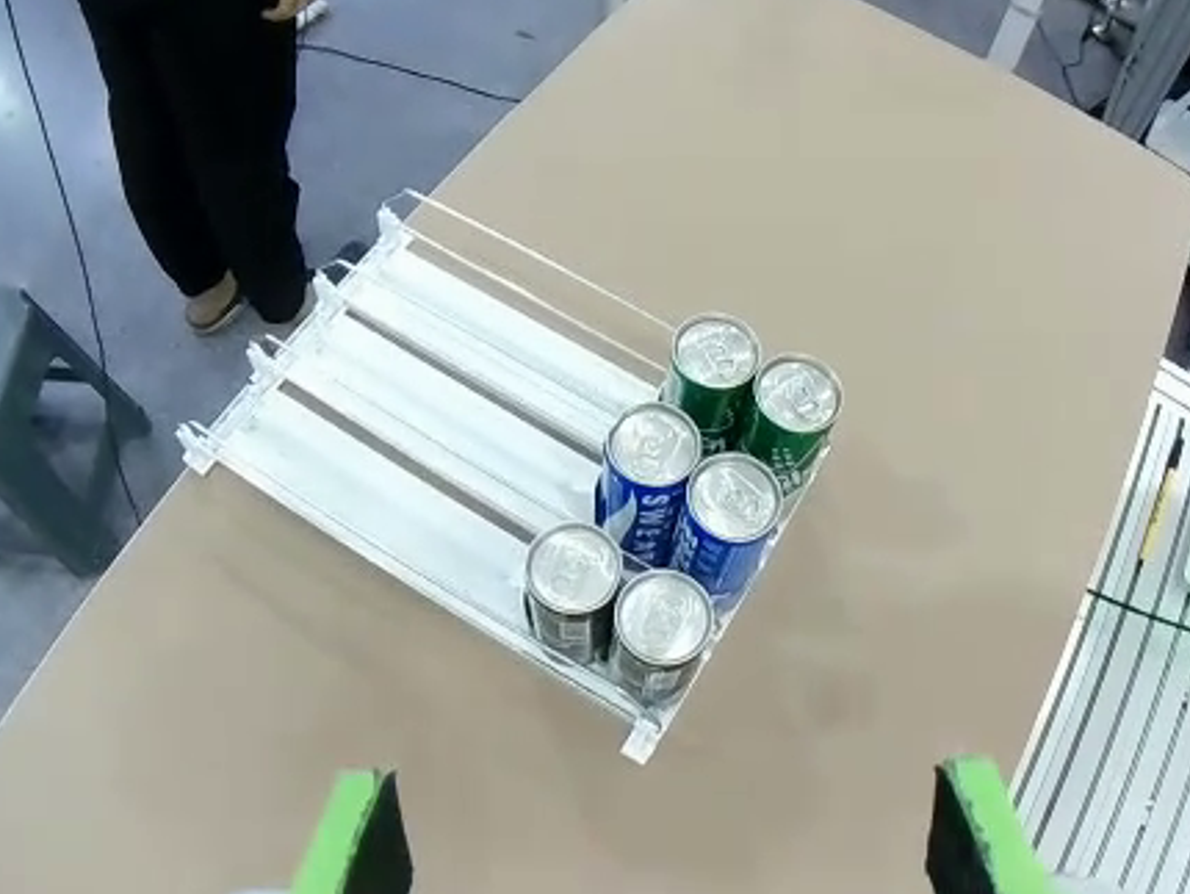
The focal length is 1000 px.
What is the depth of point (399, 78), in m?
2.065
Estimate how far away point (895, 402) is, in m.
0.731
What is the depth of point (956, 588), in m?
0.672
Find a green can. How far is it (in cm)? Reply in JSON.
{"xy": [798, 394], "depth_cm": 56.0}
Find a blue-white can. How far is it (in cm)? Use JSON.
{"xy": [651, 444], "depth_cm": 53.5}
